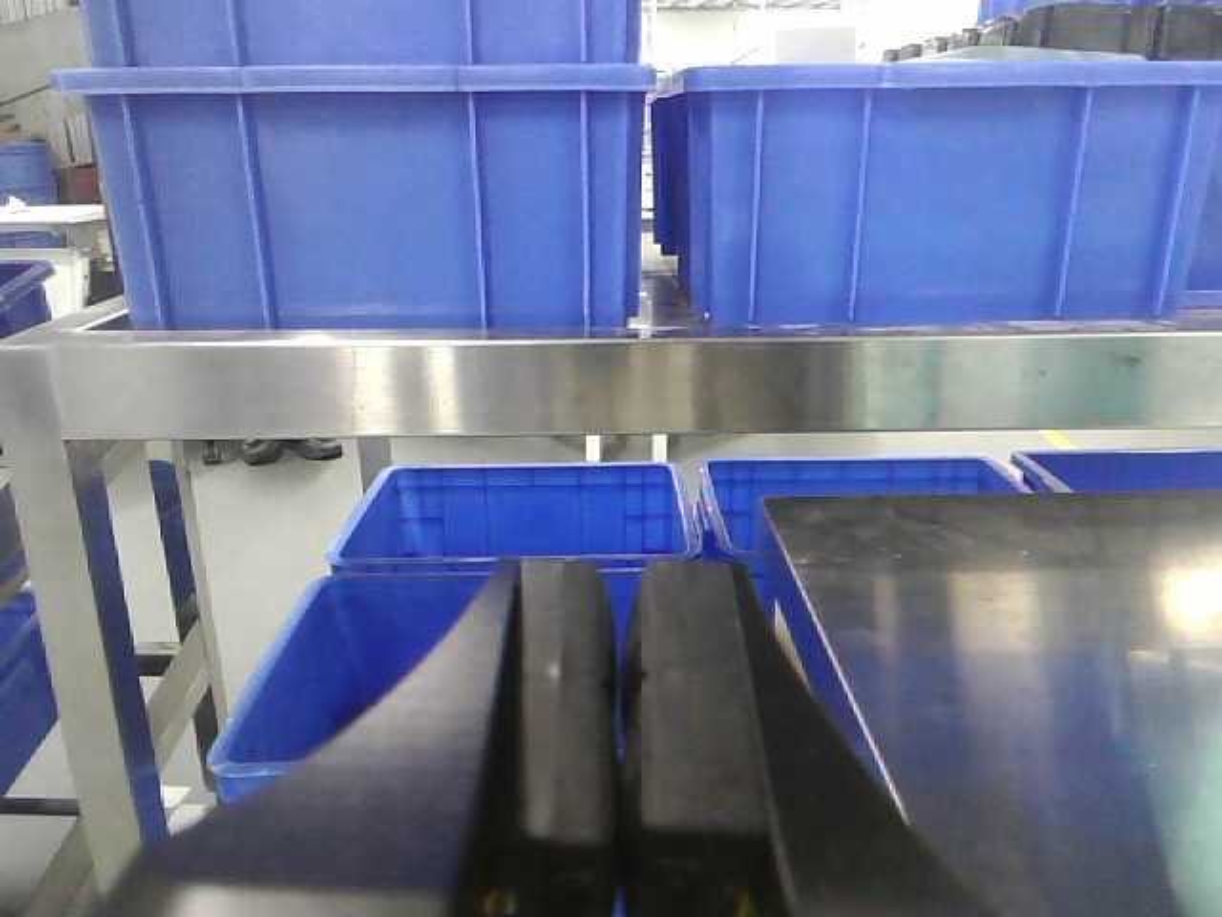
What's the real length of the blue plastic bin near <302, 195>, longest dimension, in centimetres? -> 31.6 cm
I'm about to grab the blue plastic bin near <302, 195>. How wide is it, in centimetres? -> 15.3 cm
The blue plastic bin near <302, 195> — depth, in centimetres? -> 56.8 cm
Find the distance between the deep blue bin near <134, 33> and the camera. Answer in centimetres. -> 53.9 cm
